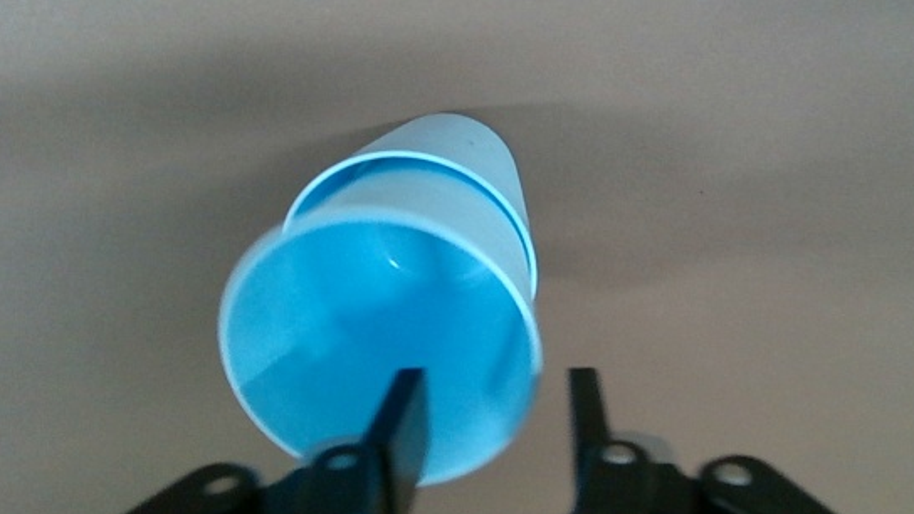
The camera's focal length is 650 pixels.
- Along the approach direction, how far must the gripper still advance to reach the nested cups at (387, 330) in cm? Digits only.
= 5.6
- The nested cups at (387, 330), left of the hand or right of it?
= left
